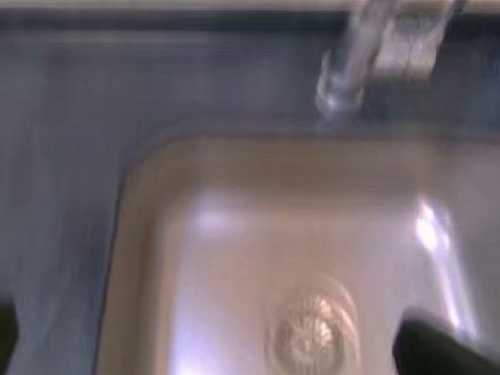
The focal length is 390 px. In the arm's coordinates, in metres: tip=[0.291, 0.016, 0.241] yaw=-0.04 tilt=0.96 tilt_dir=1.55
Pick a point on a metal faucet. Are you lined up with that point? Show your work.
Metal faucet: at (363, 43)
Where the gripper would land if lowered vertically: (213, 367)
Offset right in the picture ≈ 0.127 m
Offset up in the picture ≈ 0.253 m
Picture right, in the arm's axes = (cos(yaw), sin(yaw)) = (cos(-0.04), sin(-0.04)) = (0.999, -0.040)
Picture up, in the arm's axes = (-sin(yaw), cos(yaw)) = (0.040, 0.999)
Move = offset right × picture right + offset up × picture up = 0.127 × (0.999, -0.040) + 0.253 × (0.040, 0.999) = (0.137, 0.248) m
Target = tip + move = (0.291, 0.016) + (0.137, 0.248) = (0.428, 0.264) m
Distance to move = √(0.137² + 0.248²) = 0.283 m
Lined up (within 0.02 m)? 0.283 ≥ 0.02, so no
